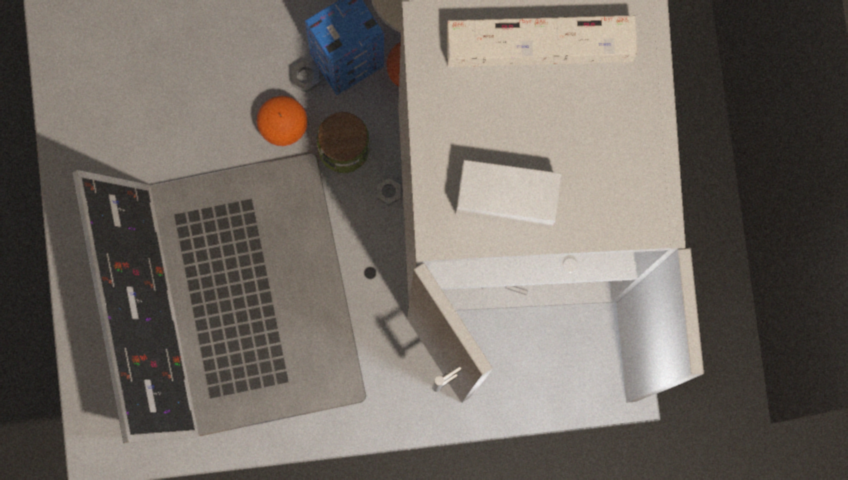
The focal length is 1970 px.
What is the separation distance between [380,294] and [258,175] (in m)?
0.239

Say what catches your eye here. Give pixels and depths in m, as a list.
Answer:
- box (345,43): 2.611 m
- nut (385,184): 2.771 m

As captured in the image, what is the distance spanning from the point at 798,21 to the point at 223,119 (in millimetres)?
842

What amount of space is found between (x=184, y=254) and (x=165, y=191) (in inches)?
3.68

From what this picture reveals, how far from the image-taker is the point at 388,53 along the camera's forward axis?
281.4 cm

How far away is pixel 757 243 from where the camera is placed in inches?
131.12

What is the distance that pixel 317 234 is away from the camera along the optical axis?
2.765 metres

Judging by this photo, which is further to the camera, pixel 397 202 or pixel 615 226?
pixel 397 202

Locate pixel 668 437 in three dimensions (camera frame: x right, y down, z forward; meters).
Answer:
(0.419, 0.338, 3.383)

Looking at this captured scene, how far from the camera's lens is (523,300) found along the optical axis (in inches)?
108.41

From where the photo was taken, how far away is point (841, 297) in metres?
2.792

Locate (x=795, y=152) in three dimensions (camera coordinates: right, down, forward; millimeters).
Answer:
(560, -132, 2975)

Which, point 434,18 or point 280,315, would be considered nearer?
point 434,18

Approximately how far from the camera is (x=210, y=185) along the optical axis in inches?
109.09

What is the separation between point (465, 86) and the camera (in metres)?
2.209

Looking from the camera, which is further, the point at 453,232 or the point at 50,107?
the point at 50,107

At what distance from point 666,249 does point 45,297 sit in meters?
1.511

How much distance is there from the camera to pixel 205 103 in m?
2.799
